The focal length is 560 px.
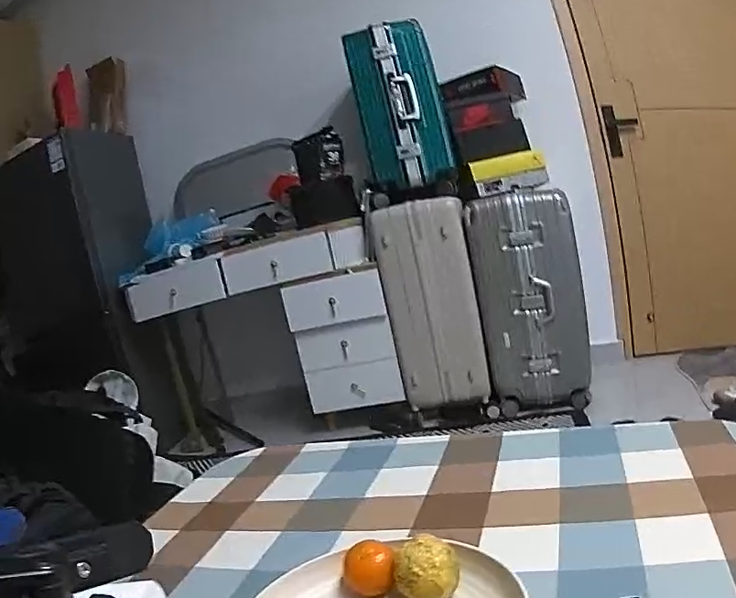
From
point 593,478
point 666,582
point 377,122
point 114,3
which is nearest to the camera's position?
point 666,582

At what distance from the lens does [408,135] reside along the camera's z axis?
2.000 meters

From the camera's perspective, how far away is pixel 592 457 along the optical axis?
56.8 cm

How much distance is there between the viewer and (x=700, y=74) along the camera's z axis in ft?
7.064

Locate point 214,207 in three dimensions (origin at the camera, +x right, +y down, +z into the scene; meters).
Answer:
(-0.717, -0.460, 2.602)

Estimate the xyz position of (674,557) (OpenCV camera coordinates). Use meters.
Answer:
(0.246, 0.188, 0.360)

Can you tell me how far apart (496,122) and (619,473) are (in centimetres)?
178.2

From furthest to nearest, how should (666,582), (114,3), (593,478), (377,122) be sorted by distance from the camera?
1. (114,3)
2. (377,122)
3. (593,478)
4. (666,582)

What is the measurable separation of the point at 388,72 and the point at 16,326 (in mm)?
2011

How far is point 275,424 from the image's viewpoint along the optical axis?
2409 millimetres

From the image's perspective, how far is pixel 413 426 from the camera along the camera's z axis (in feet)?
6.933

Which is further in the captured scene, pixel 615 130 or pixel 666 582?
pixel 615 130

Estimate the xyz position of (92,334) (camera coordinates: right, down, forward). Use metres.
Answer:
(-1.200, 0.101, 2.253)

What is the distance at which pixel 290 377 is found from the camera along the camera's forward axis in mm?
2569

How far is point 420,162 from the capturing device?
201.7 cm

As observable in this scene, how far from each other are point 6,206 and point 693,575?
2.814 meters

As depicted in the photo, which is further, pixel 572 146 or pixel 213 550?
pixel 572 146

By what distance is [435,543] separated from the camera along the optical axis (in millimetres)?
379

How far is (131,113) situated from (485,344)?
212.4 centimetres

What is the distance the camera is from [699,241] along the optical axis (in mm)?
2301

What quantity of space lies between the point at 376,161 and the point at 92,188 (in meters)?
1.253

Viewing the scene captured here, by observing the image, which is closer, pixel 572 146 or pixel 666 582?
pixel 666 582

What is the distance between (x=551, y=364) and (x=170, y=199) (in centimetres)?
194.5
